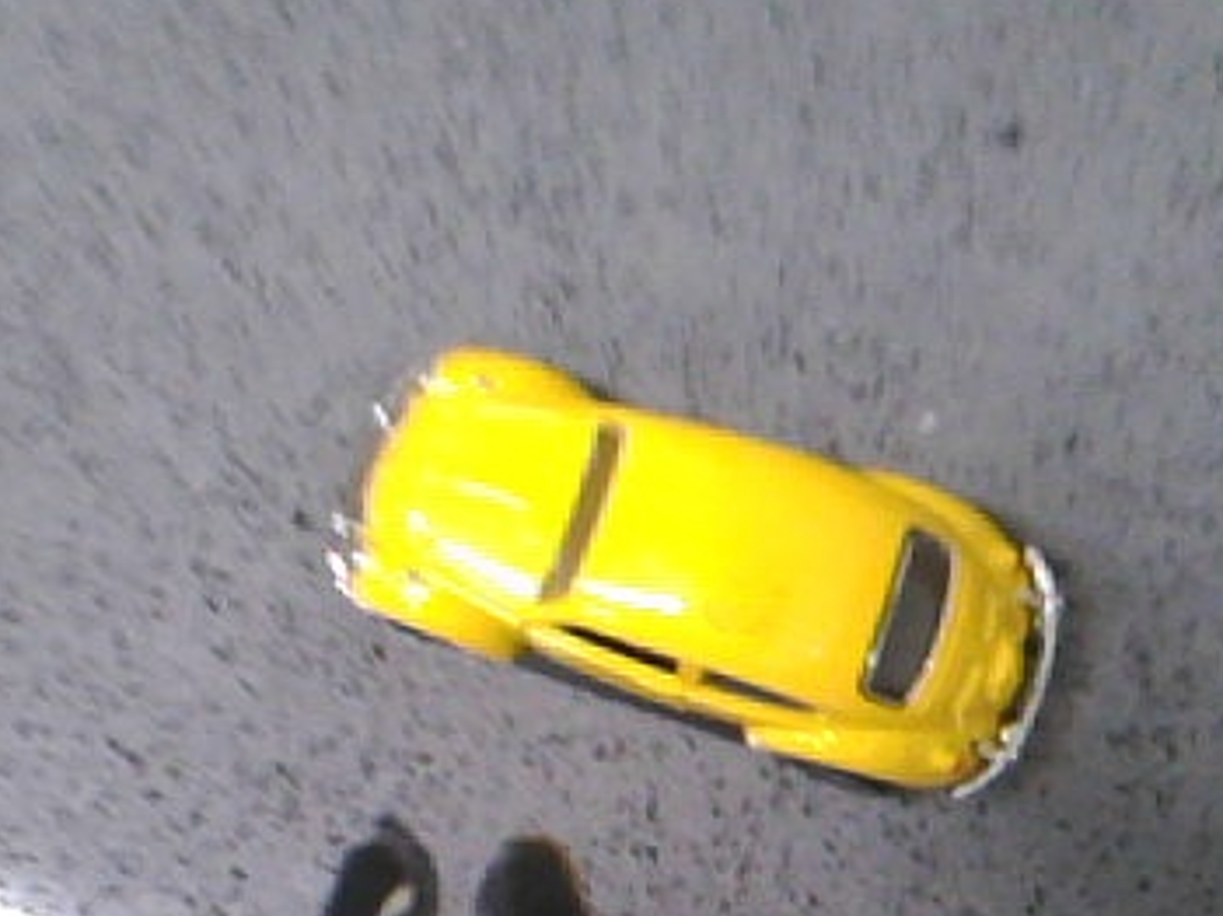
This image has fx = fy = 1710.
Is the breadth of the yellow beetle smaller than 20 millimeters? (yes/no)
No.
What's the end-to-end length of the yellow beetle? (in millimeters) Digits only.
110
